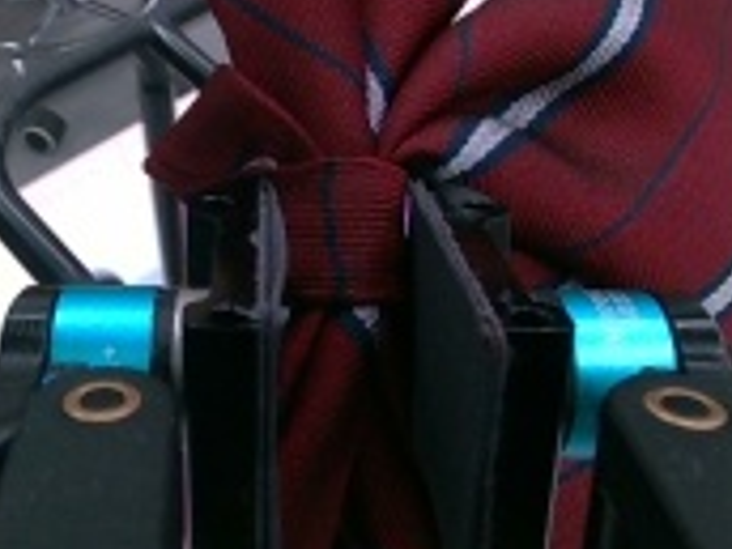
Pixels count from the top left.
The scene depth at the spot at (87,14) is 1338 millimeters.
The spot at (712,274) has a depth from the camera of 112 millimeters.
Comparing how far the spot at (623,134) and the spot at (168,457) are from the camera, the nearer is the spot at (168,457).
The image puts the spot at (649,521) at a depth of 65 millimeters.
Looking through the camera, the spot at (602,236) is about 106 millimeters away.
From where the picture was taken, the spot at (444,134) is about 100 millimeters away.
